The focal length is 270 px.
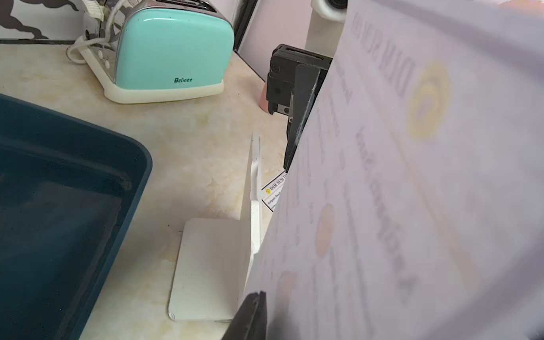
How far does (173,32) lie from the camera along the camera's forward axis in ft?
1.67

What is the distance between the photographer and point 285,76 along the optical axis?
22.3 cm

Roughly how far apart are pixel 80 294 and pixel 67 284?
0.02 m

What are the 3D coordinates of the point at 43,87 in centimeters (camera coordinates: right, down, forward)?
(-40.1, -13.9, 50.8)

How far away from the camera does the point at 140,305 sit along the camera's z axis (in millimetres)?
371

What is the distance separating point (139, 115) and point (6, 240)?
0.930 ft

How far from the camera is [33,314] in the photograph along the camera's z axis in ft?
1.06

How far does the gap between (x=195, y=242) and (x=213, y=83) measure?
38.6cm

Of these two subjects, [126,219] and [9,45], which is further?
[9,45]

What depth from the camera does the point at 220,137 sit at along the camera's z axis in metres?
0.63

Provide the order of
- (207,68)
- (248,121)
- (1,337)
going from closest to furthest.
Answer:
(1,337), (207,68), (248,121)

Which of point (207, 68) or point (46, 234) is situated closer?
point (46, 234)

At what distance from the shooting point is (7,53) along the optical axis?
0.52 meters

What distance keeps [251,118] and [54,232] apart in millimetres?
471

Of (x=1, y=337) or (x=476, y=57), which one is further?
(x=1, y=337)

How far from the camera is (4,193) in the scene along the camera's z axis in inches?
14.92

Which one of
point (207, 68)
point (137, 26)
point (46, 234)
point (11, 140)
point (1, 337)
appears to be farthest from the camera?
point (207, 68)

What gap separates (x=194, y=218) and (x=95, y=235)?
0.445ft

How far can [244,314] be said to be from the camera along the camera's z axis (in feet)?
0.28

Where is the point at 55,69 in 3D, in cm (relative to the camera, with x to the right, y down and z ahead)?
(-41.0, -18.2, 54.2)

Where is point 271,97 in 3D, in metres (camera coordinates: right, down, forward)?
(0.001, -0.064, 0.248)

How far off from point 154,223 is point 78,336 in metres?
0.18

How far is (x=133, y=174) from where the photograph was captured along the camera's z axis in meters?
0.45
